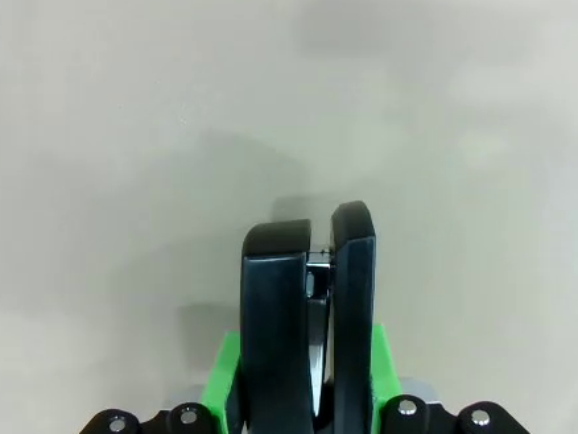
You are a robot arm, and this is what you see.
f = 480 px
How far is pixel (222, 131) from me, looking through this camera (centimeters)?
15.6
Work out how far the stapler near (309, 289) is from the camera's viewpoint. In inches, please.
5.0
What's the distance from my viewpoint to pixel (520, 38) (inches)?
5.9
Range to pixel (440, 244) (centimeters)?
17.2
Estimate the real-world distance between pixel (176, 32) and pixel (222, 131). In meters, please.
0.037
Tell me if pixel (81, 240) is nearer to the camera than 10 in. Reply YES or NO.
YES
